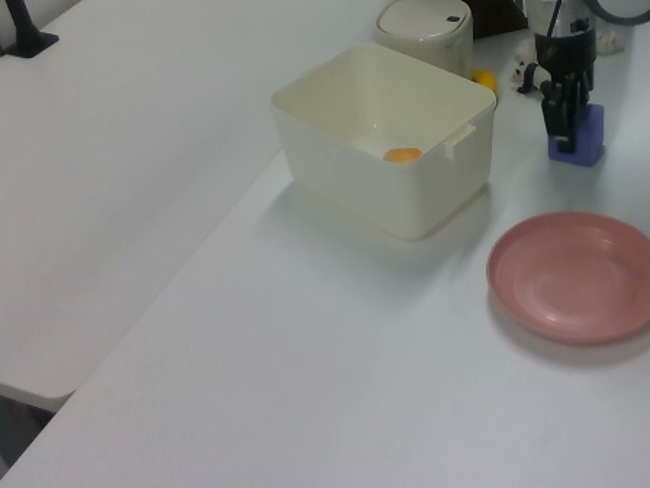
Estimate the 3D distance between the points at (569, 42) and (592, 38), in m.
0.035
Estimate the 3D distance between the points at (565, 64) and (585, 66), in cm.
2.6
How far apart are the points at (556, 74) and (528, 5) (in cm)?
9.5
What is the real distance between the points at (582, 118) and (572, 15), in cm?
20.7
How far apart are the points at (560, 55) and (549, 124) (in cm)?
8.9
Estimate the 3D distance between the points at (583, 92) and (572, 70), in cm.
8.9
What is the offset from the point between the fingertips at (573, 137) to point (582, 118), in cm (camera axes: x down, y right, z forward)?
-2.5, 1.4, 1.2
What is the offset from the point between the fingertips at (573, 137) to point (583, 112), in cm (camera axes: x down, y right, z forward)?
-3.3, 1.4, 0.5
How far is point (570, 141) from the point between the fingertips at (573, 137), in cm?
4.1
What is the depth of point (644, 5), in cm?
89.2
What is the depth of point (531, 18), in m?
1.048
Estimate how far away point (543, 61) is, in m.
1.080
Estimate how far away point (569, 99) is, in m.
1.103
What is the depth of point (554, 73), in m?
1.077
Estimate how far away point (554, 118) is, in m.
1.083
